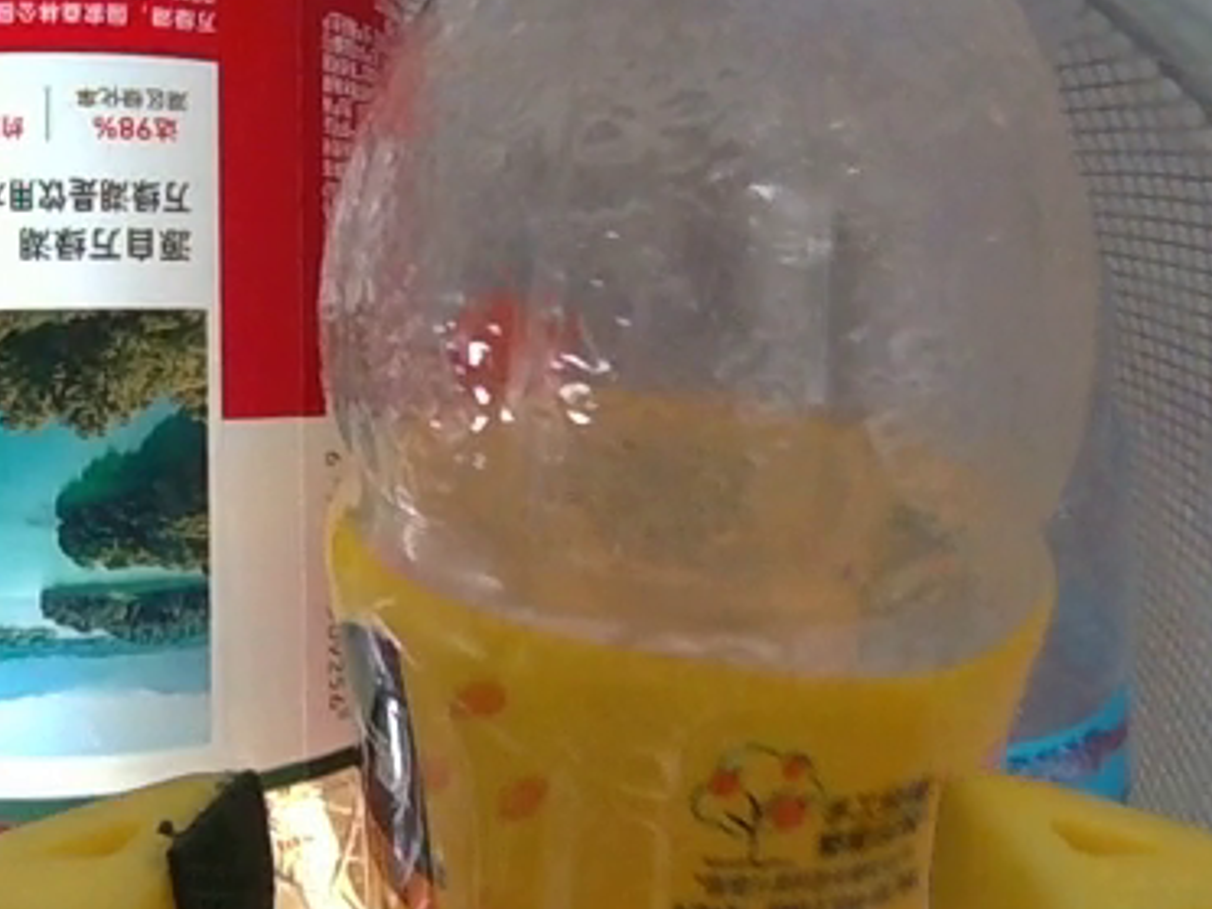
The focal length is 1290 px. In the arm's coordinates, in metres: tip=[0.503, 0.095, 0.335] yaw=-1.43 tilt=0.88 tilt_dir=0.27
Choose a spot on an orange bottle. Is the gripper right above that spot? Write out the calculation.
Orange bottle: at (689, 535)
Going straight down, the gripper lands at: (600, 837)
Error right in the image ≈ 0.007 m
Error up in the image ≈ 0.021 m
Image right, in the arm's axes = (cos(yaw), sin(yaw)) = (cos(-1.43), sin(-1.43)) = (0.140, -0.990)
Image up, in the arm's axes = (-sin(yaw), cos(yaw)) = (0.990, 0.140)
Move = error right × image right + error up × image up = 0.007 × (0.140, -0.990) + 0.021 × (0.990, 0.140) = (0.022, -0.004) m
Target = tip + move = (0.503, 0.095) + (0.022, -0.004) = (0.525, 0.091) m
Distance to move = √(0.022² + (-0.004)²) = 0.022 m
Lined up (within 0.02 m)? 0.022 ≥ 0.02, so no
